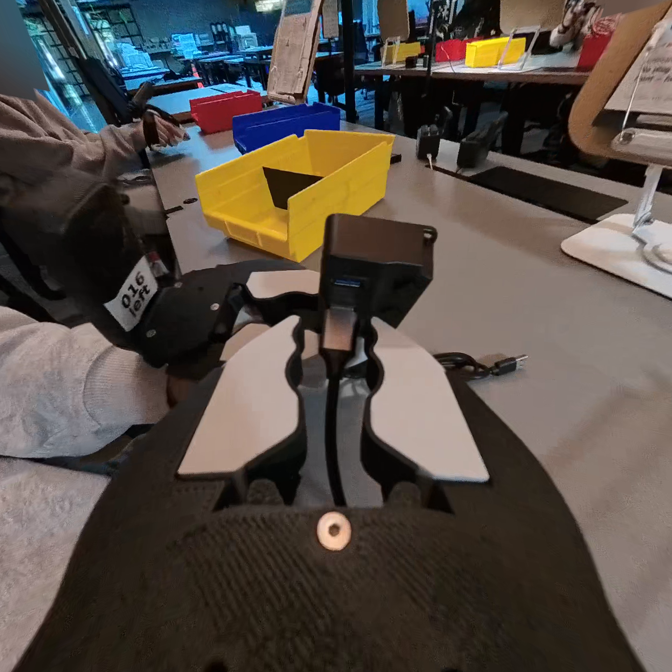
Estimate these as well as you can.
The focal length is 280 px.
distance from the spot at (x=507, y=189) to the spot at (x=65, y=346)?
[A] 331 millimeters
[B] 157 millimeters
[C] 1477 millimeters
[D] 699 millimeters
D
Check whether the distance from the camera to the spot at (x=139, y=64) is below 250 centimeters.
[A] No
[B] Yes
A
